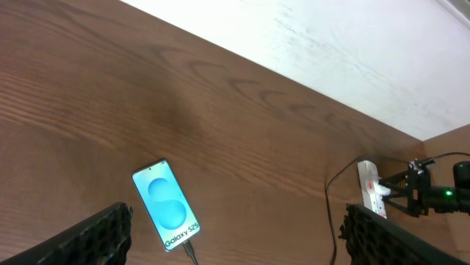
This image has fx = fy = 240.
Tell me the distance from the camera to the phone. Give it in cm.
Answer:
Close to 42.4cm.
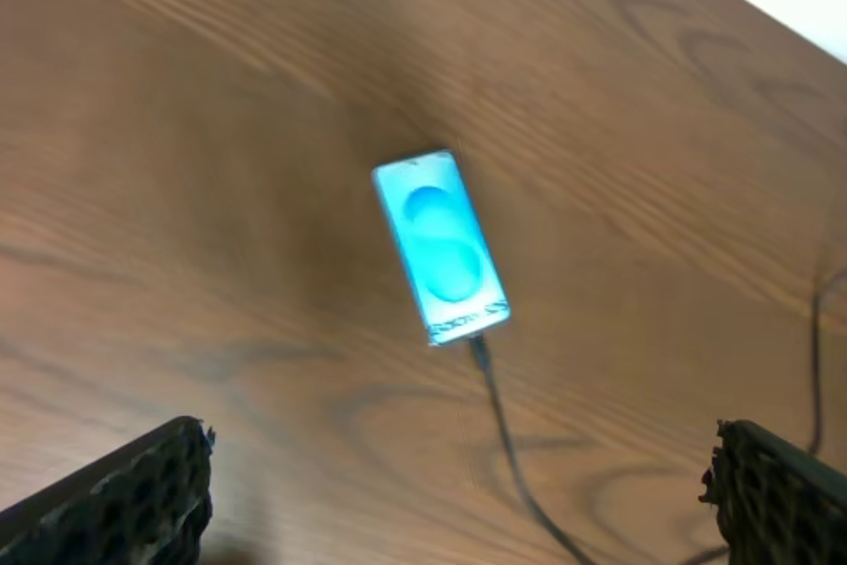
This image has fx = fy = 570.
Tell me the distance from the camera to the phone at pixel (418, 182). Give it in cm.
Answer:
Close to 44.4cm.
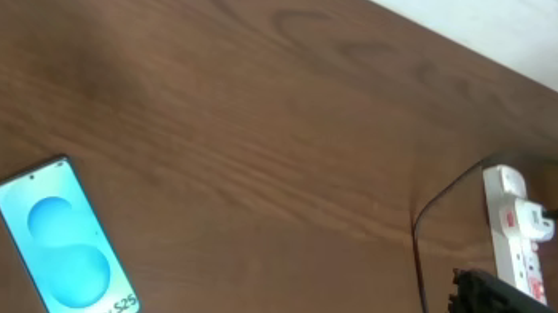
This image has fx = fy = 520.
Tell me the distance from the camera to the phone. Give it in cm.
Answer:
Close to 42.1cm.
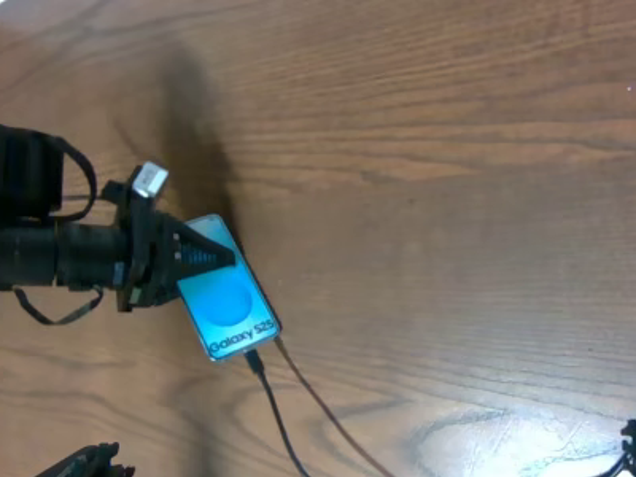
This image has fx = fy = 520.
Tell me the distance from the camera to the phone. Give it in cm.
Answer:
Close to 48.4cm.
